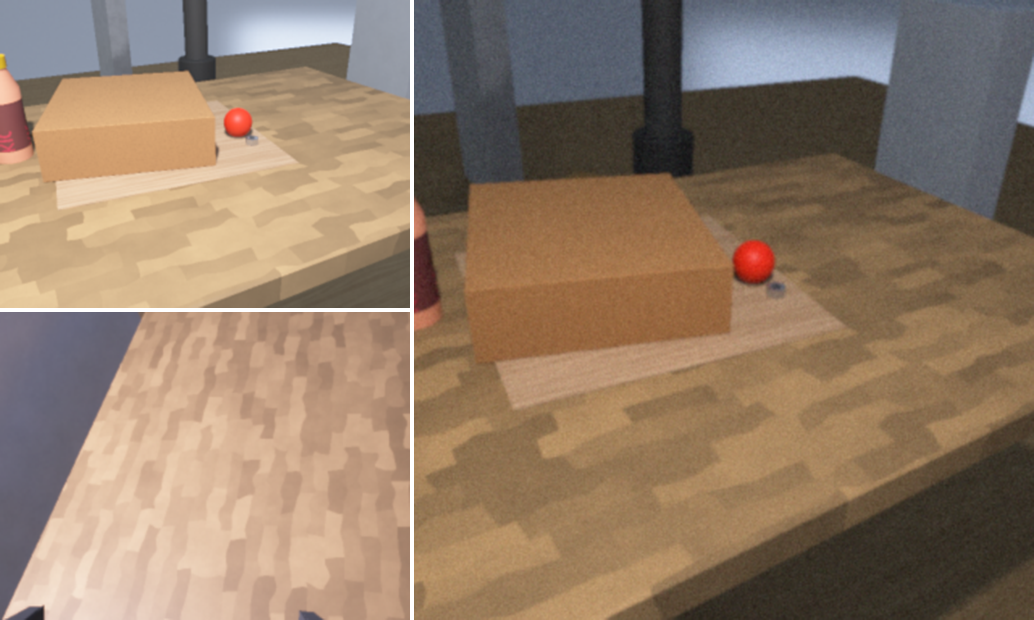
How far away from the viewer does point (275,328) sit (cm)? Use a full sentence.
As far as I can tell, point (275,328) is 81.5 centimetres from the camera.
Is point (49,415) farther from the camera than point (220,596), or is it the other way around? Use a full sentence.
Between point (49,415) and point (220,596), the object deeper in the scene is point (49,415).
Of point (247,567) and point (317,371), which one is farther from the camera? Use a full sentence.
Between point (317,371) and point (247,567), the object deeper in the scene is point (317,371).
